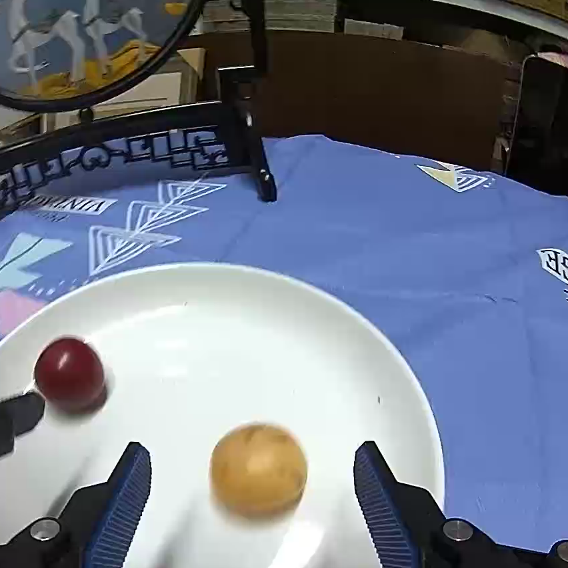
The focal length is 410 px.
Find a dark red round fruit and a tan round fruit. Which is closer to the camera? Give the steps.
Dark red round fruit: pixel (68, 371), depth ≈ 19.9 cm
Tan round fruit: pixel (257, 464), depth ≈ 16.3 cm
Depths: 16.3 < 19.9
Answer: tan round fruit
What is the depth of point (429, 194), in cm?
40.8
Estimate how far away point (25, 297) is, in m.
0.31
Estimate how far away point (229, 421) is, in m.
0.21
